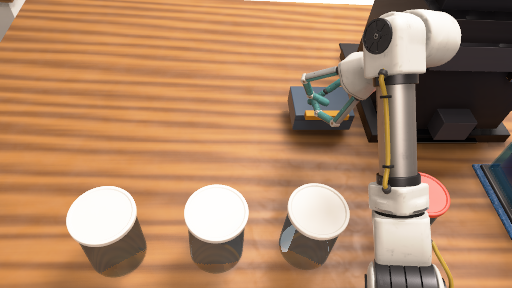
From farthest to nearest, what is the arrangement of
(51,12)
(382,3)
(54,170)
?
1. (51,12)
2. (382,3)
3. (54,170)

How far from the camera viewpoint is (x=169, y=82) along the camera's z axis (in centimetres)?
100.9

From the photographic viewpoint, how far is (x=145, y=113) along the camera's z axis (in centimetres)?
93.1

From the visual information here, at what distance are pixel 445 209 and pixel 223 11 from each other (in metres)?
0.914

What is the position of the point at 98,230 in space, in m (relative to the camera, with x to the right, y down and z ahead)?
(-0.241, 0.132, 0.580)

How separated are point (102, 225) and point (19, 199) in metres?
0.289

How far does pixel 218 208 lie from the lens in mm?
621

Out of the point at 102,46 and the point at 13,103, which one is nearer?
the point at 13,103

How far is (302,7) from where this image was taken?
1307 mm

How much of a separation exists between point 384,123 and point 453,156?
1.701 feet

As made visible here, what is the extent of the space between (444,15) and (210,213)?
0.453 m

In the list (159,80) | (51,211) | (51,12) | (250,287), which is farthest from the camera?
(51,12)

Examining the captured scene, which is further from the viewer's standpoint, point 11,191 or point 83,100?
point 83,100

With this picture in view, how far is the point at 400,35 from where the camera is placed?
0.479 meters

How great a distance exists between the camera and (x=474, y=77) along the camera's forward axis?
2.660 feet

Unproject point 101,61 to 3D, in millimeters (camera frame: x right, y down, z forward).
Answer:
(-424, -227, 1042)

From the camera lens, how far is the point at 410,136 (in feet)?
1.664

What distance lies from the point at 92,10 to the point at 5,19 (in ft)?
1.108

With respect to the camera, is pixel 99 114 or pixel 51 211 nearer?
pixel 51 211

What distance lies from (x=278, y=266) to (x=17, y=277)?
459 millimetres

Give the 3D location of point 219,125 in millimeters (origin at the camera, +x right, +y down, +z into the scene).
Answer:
(-89, -45, 925)

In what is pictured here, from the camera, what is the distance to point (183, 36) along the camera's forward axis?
1.145 metres

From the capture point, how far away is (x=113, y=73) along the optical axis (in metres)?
1.014
